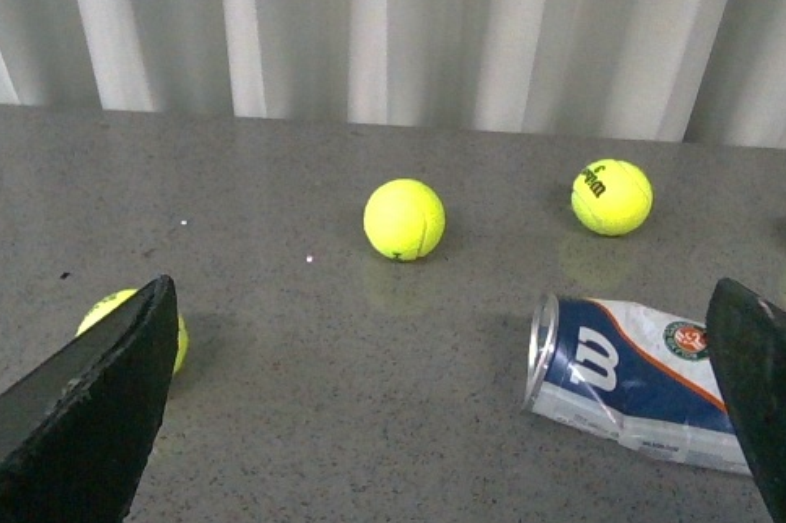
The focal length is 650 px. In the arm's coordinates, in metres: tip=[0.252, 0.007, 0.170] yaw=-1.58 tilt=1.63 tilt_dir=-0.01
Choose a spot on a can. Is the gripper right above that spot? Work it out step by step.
Can: pixel (617, 369)
Going straight down, the gripper lands: below the image
Error right in the image ~ 0.141 m
Error up in the image ~ 0.208 m
Image right, in the arm's axes = (cos(yaw), sin(yaw)) = (cos(-1.58), sin(-1.58)) = (-0.009, -1.000)
Image up, in the arm's axes = (-sin(yaw), cos(yaw)) = (1.000, -0.009)
Move = error right * image right + error up * image up = 0.141 * (-0.009, -1.000) + 0.208 * (1.000, -0.009) = (0.207, -0.143) m
Target = tip + move = (0.252, 0.007) + (0.207, -0.143) = (0.459, -0.136) m
Length of the move = sqrt(0.207**2 + (-0.143)**2) = 0.252 m
Lined up (within 0.02 m)? 0.252 >= 0.02, so no
